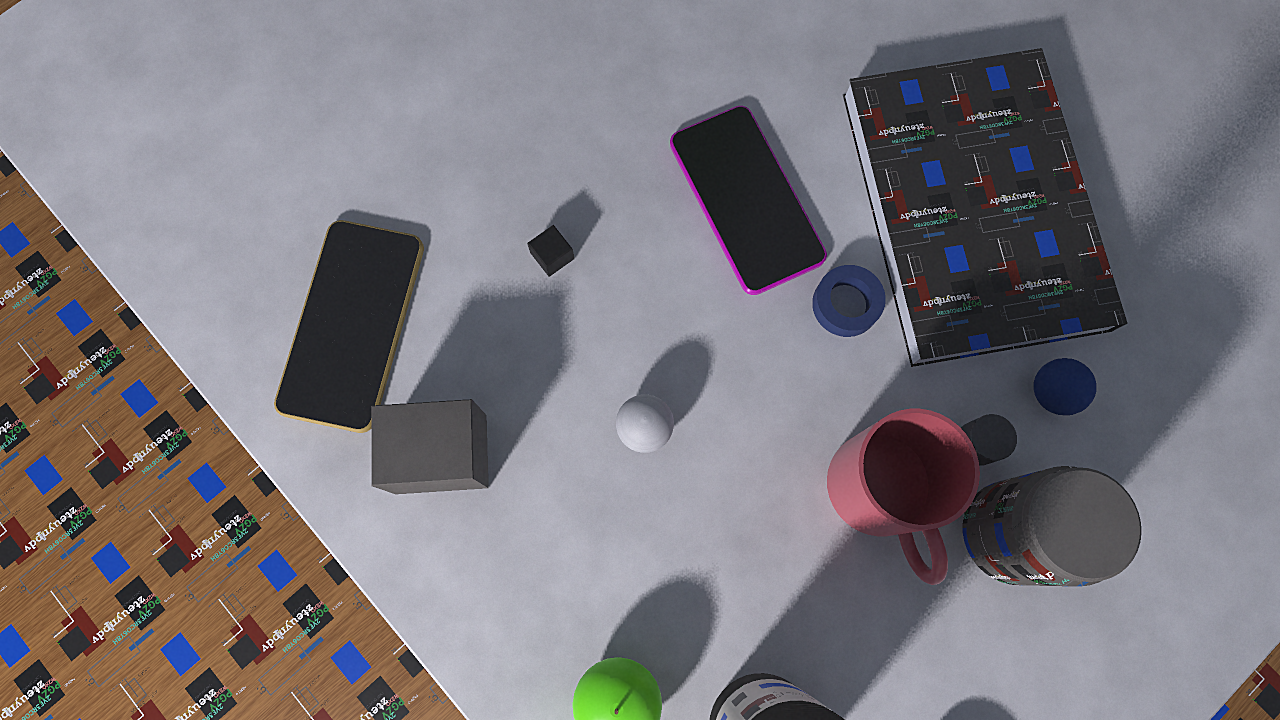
(1) How far away does the jar near x=1053, y=528 sit from the point where this was shot (inches)?
Solution: ~22.3 in
(2) Pick the farther one: the phone near x=349, y=326 or the point at x=198, y=667.
Solution: the point at x=198, y=667
(3) How far away from the viewer does the point at x=745, y=254 sit (inches)?
Solution: ~28.4 in
